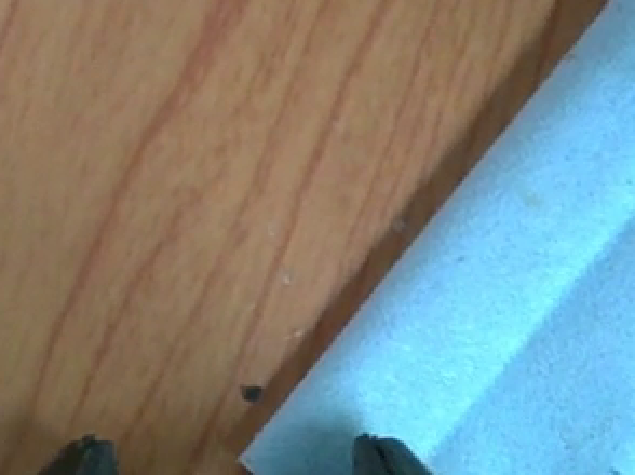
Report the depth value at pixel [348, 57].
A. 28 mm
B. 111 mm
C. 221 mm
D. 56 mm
B
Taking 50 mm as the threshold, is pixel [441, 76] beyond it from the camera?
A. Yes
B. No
A
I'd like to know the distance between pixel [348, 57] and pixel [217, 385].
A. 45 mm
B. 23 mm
A
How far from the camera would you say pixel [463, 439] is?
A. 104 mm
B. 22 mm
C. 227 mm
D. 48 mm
A
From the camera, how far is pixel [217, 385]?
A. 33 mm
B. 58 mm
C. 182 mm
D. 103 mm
D
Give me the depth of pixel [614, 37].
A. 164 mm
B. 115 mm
B
